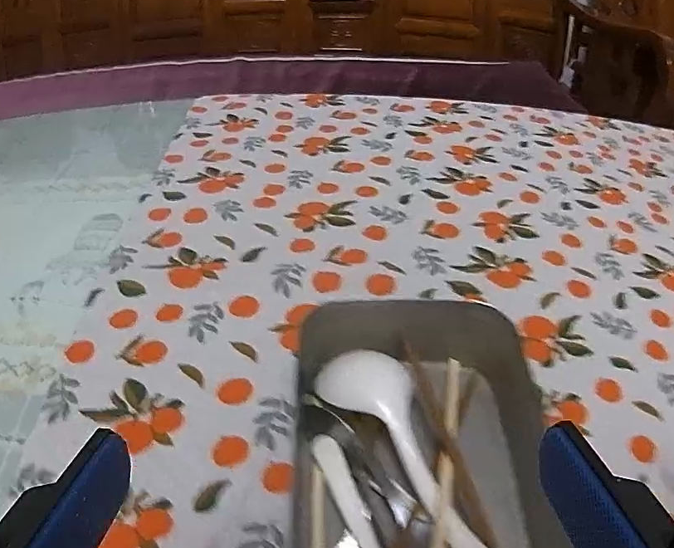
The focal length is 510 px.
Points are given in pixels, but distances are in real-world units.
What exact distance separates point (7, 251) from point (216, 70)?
831 mm

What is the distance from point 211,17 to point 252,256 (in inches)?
41.38

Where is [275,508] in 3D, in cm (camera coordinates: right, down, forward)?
(-3.2, 12.2, 24.5)

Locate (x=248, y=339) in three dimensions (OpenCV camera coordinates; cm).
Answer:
(-5.9, 4.3, 33.6)

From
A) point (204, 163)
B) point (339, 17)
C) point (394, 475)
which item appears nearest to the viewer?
point (394, 475)

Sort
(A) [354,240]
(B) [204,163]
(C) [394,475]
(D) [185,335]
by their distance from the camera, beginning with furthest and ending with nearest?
(B) [204,163]
(A) [354,240]
(D) [185,335]
(C) [394,475]

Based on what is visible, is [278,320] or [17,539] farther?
[278,320]

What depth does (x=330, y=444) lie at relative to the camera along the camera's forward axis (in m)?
0.255

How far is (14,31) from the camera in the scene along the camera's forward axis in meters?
1.164

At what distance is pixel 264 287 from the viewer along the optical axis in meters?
0.374

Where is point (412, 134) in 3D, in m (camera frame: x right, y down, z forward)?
(0.089, -0.166, 0.588)

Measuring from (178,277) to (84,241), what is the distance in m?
0.120

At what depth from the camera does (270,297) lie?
0.367m

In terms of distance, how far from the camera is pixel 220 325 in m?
0.344

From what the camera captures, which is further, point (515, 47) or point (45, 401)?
point (515, 47)

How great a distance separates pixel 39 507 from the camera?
0.075 metres

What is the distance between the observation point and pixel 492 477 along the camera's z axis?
0.258 meters

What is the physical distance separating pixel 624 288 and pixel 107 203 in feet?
1.598

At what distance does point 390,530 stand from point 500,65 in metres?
1.220

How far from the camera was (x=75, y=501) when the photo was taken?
0.269 ft

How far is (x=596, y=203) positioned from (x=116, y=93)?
998 mm

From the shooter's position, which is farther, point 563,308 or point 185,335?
point 563,308

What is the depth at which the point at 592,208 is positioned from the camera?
1.574 ft
